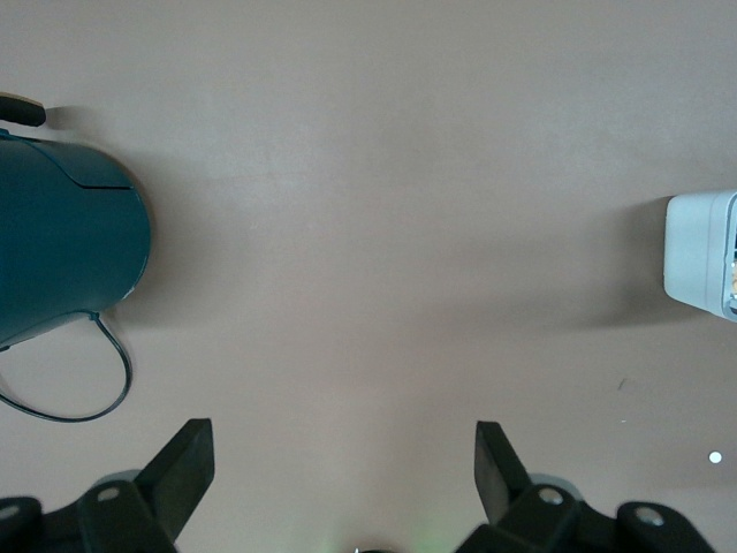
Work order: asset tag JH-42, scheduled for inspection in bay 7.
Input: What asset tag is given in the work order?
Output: JH-42
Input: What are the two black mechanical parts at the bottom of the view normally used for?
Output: Gripping and holding objects
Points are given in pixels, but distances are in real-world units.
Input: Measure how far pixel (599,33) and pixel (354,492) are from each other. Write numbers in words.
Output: Seventy-two centimetres
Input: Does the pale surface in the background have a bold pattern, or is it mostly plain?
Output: It is mostly plain, with a slight sheen and a few tiny marks.
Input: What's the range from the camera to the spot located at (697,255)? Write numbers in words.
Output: Fifty-three centimetres
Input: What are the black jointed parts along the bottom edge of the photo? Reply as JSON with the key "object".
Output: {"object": "gripper fingers"}
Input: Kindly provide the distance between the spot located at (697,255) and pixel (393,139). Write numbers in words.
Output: Forty centimetres
